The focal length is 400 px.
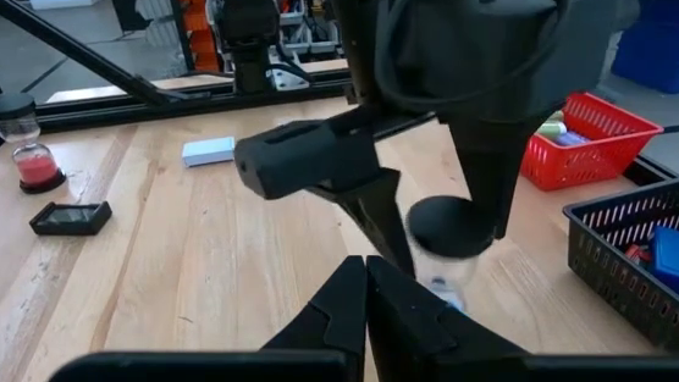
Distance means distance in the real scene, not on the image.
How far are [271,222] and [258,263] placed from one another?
5.3cm

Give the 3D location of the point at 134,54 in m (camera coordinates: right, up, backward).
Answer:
(-1.744, 1.165, -3.320)

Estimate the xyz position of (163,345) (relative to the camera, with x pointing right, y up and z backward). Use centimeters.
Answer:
(-12.2, -10.7, -26.4)

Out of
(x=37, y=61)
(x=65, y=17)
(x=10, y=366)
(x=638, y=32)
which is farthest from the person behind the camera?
(x=65, y=17)

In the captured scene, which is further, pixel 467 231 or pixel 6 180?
pixel 6 180

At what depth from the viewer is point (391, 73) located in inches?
6.56

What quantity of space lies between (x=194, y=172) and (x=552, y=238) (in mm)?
371

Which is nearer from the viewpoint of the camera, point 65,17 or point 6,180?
point 6,180

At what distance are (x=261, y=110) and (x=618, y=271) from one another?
1.563ft

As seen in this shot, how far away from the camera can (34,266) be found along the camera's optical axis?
33.0 centimetres

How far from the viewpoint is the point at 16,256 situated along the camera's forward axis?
34.1 centimetres

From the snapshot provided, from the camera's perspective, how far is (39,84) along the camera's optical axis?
3030 millimetres

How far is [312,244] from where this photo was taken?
1.131ft

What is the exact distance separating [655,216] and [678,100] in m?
2.936

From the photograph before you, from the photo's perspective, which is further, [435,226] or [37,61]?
[37,61]

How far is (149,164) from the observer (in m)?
0.471

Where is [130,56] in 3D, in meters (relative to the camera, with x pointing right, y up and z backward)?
(-1.772, 1.136, -3.292)

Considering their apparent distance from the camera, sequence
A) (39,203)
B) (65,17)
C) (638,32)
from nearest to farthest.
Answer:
(39,203) < (638,32) < (65,17)

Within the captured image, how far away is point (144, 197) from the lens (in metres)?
0.413

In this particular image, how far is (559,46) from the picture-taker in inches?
5.11

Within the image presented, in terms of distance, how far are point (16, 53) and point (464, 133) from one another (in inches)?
188.20

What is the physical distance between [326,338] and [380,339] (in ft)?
0.088

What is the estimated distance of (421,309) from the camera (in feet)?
0.237
